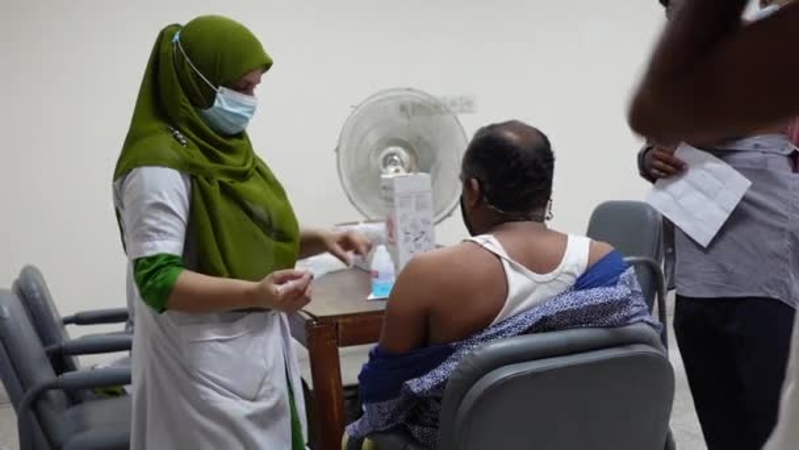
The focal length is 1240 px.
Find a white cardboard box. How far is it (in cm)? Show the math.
Pixel: (408, 216)
Opposite edges: (406, 174), (406, 263)
Span in pixels = 263 - 174 = 89 px
True span: about 23.0 cm
Depth = focal length * true span / span in pixels = 1240 * 23.0 / 89 = 320.4 cm
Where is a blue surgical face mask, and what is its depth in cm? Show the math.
Pixel: (224, 104)
Opposite edges: (172, 38), (243, 129)
Span in pixels = sqrt((243 - 172)^2 + (129 - 38)^2) = 115 px
True span: about 24.4 cm
Depth = focal length * true span / span in pixels = 1240 * 24.4 / 115 = 263.1 cm
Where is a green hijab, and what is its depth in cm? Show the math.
Pixel: (212, 158)
Opposite edges: (172, 26), (251, 279)
Span in pixels = sqrt((251 - 172)^2 + (279 - 26)^2) = 265 px
True span: about 55.0 cm
Depth = focal length * true span / span in pixels = 1240 * 55.0 / 265 = 257.4 cm
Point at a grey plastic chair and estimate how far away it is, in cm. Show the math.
Pixel: (636, 248)
Opposite edges: (614, 201), (668, 345)
Span in pixels = sqrt((668 - 614)^2 + (345 - 201)^2) = 154 px
True span: about 47.0 cm
Depth = focal length * true span / span in pixels = 1240 * 47.0 / 154 = 378.4 cm
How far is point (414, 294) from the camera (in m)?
2.42
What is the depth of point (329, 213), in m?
5.01
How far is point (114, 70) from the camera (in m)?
4.63
